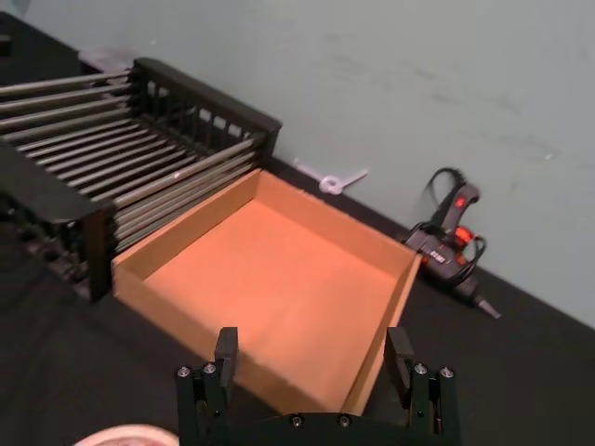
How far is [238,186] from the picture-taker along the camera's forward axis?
1.242 feet

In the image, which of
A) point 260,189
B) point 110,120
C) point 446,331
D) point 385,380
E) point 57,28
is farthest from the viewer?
point 57,28

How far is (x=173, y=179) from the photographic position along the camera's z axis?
0.967 ft

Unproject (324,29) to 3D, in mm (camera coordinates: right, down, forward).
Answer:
(29, -227, 414)

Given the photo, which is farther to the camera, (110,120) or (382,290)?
(110,120)

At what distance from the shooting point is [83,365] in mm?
238

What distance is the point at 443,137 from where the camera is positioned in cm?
39.8

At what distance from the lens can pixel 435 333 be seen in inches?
13.36

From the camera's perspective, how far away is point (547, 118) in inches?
13.48

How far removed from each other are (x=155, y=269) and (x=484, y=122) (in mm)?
348

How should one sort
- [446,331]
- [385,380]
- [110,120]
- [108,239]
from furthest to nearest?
[110,120] → [446,331] → [385,380] → [108,239]

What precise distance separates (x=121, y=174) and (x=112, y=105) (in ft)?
0.383

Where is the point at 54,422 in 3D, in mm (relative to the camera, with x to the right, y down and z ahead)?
(-142, 113, 210)

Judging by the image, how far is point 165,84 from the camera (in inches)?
17.27

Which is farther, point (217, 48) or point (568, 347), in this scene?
point (217, 48)

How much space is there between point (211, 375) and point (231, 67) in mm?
458

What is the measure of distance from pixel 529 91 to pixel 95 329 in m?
0.421

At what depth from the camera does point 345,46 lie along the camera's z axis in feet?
1.349

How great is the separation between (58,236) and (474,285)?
38.6 centimetres

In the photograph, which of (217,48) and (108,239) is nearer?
(108,239)

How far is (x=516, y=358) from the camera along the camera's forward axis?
13.38 inches

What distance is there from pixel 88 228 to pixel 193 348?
11.0 cm

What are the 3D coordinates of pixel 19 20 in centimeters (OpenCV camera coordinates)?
(-53.7, -39.9, 69.9)
